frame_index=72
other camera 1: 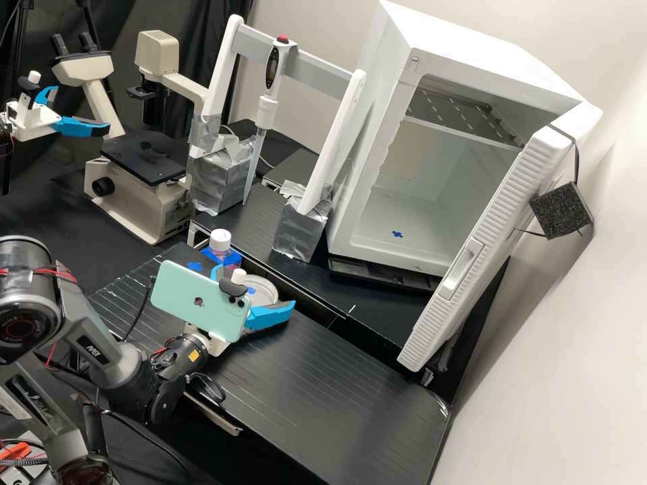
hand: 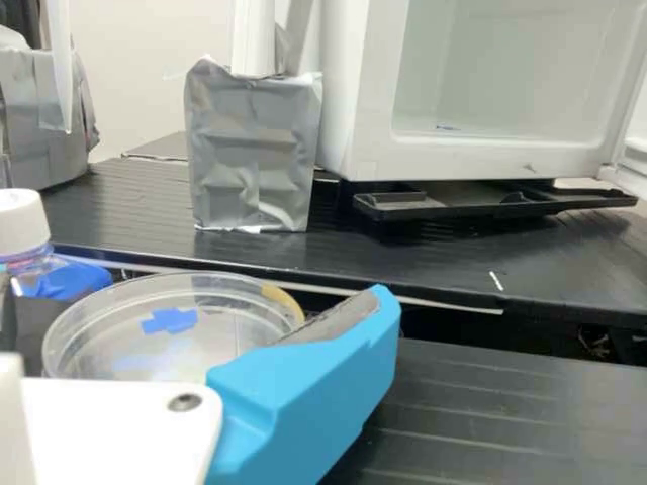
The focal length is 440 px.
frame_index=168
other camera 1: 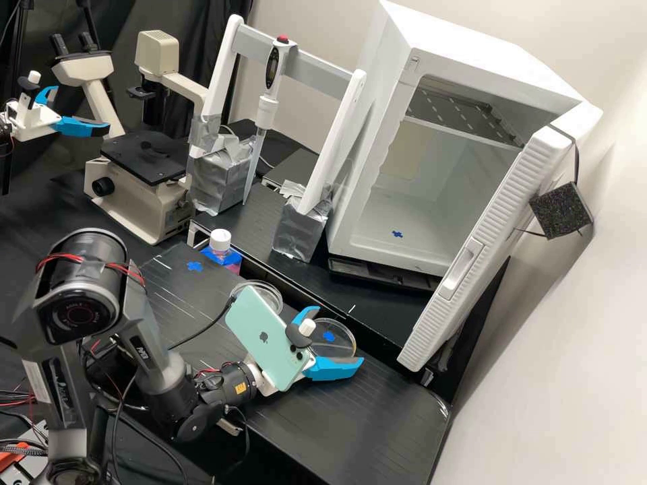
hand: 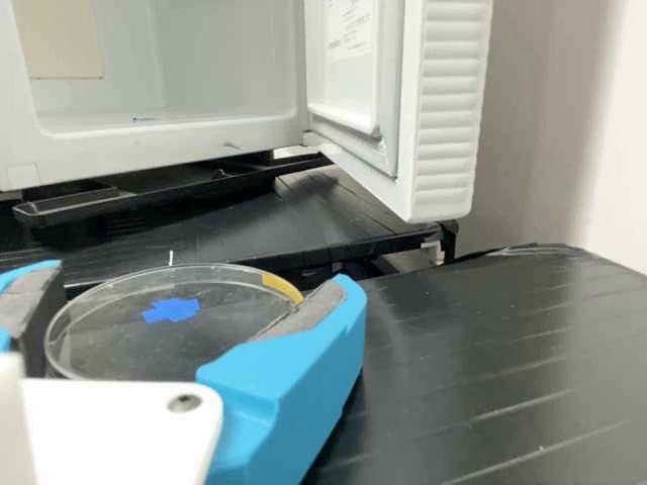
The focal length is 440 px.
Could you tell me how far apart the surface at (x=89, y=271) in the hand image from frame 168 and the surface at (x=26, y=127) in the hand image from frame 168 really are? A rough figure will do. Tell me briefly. Best guess: 12 centimeters.
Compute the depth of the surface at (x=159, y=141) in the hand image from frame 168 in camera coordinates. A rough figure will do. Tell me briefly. Somewhere near 39 centimeters.
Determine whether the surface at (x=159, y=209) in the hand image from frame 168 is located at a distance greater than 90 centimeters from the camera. No.
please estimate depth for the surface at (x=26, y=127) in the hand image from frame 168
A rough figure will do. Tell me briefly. The surface at (x=26, y=127) in the hand image from frame 168 sits about 31 centimeters away.
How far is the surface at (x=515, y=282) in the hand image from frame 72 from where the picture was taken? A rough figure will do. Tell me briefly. Depth: 29 centimeters.
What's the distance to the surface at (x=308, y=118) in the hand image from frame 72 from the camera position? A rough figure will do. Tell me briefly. Around 31 centimeters.
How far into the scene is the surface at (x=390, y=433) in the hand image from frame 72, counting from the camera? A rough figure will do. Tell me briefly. It's 15 centimeters away.
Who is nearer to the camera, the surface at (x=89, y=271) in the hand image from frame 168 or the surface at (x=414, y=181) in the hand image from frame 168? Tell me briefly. The surface at (x=414, y=181) in the hand image from frame 168.
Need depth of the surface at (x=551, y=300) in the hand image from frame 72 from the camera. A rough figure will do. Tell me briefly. Around 27 centimeters.
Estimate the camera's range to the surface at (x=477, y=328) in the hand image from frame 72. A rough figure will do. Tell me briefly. It's roughly 29 centimeters from the lens.
